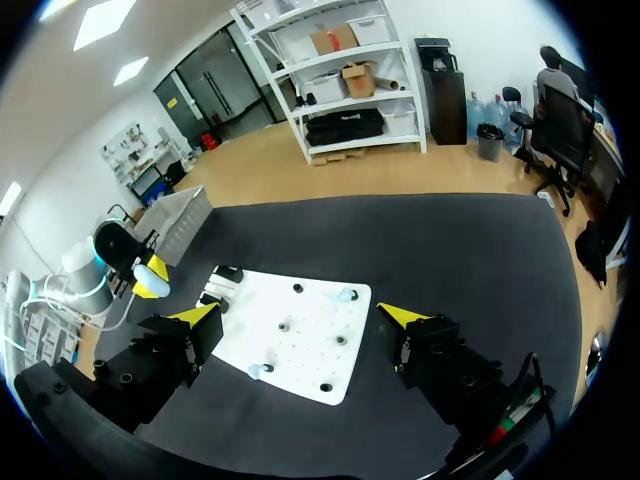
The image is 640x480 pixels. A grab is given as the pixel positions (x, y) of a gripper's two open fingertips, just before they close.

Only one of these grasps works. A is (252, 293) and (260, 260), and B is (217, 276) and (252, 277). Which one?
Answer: B

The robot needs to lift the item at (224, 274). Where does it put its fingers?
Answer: [[230, 294], [240, 263]]

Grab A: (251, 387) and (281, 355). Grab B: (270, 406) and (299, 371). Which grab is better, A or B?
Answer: A

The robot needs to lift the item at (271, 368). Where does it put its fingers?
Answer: [[248, 380], [284, 362]]

